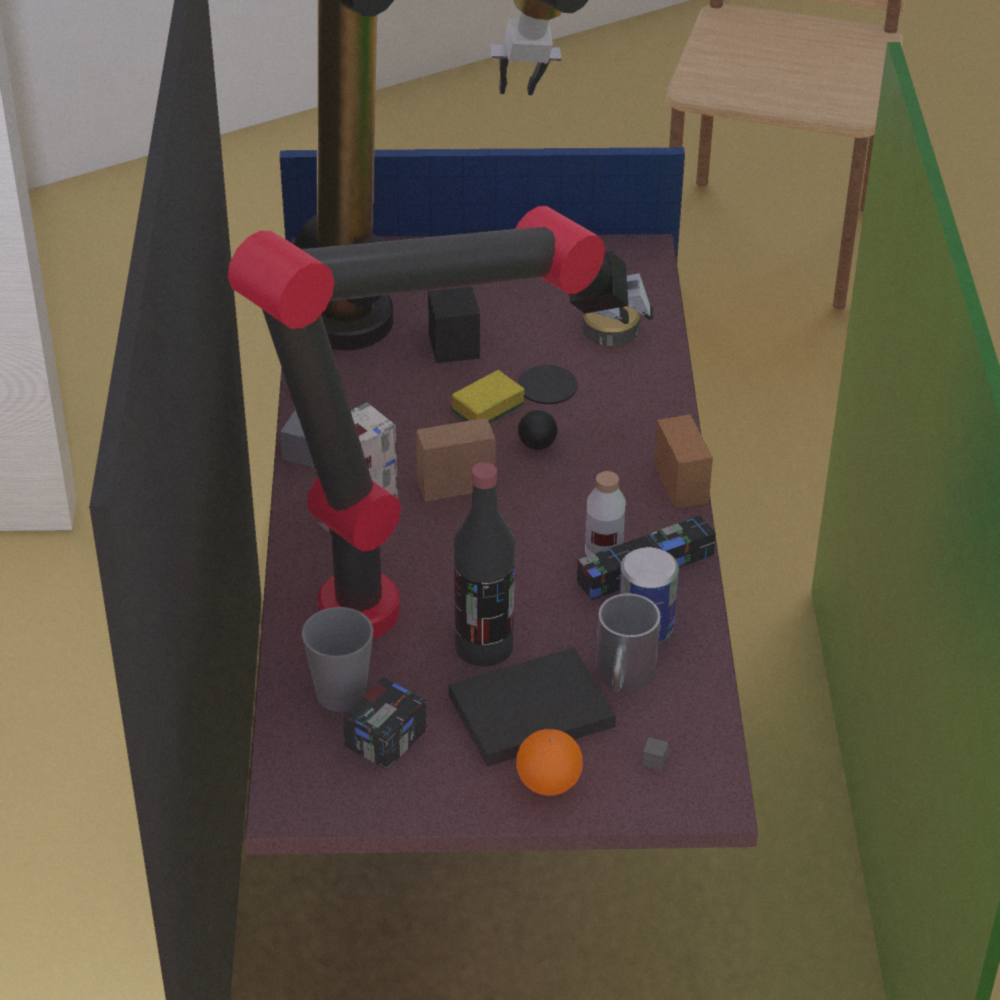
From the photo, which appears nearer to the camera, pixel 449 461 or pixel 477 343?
pixel 449 461

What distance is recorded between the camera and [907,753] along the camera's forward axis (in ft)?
10.843

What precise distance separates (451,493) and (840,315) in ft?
6.254

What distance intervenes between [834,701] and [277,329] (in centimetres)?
171.8

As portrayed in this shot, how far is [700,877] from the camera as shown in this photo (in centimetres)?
366.5

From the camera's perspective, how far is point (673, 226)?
3.589 metres

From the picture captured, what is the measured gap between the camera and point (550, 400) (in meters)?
3.275

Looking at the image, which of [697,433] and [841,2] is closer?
[697,433]

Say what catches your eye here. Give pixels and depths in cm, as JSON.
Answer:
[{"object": "bottle", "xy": [604, 514], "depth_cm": 296.3}, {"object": "mug", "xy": [627, 642], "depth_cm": 278.8}]

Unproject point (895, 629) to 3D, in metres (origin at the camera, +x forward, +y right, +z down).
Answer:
(3.383, 0.597, 0.196)

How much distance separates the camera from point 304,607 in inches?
116.38

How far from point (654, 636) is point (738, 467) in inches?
65.65

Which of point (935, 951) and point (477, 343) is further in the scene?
point (477, 343)

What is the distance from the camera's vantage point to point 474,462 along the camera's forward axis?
3090 millimetres

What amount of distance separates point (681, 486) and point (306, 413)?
653 millimetres

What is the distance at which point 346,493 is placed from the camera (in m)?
2.754

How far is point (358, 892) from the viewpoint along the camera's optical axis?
11.933 ft

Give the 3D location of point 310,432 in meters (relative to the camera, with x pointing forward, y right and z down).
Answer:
(2.671, -0.226, -0.080)
